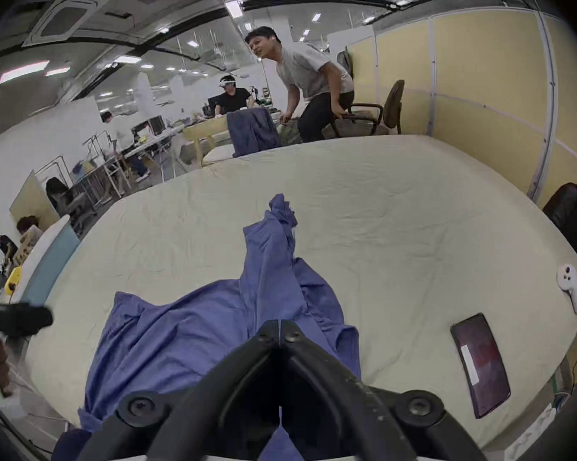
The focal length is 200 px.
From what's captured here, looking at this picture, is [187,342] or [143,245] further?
[143,245]

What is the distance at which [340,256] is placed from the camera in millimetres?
372

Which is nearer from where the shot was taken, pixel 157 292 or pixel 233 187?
pixel 157 292

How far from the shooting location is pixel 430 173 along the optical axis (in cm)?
56.4

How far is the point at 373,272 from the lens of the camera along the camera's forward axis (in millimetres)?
331

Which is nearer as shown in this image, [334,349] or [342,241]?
[334,349]

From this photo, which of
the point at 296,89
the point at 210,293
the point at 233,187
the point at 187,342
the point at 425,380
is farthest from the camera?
the point at 296,89

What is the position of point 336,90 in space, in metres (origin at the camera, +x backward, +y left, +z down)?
(-1.080, -0.318, -0.912)

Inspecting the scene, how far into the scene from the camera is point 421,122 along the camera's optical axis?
1316 mm

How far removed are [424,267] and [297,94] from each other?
5.385 feet

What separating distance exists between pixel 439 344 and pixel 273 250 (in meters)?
0.323

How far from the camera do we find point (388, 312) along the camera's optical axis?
0.268m

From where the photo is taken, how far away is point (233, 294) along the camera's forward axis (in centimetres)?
33.4

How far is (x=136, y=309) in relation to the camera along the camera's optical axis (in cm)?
33.5

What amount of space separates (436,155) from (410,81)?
1.197m

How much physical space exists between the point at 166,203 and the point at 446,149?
1.302 meters

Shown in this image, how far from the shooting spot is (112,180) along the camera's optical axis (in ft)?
8.472

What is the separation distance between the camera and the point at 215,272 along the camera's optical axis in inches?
15.51

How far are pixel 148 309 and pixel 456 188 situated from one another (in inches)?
34.71

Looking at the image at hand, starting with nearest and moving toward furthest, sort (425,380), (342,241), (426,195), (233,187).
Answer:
(425,380) → (342,241) → (426,195) → (233,187)

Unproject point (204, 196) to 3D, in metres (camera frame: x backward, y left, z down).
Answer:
(-0.684, 0.304, -0.124)

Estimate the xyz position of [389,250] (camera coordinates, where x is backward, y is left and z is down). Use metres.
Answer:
(-0.360, -0.197, 0.039)
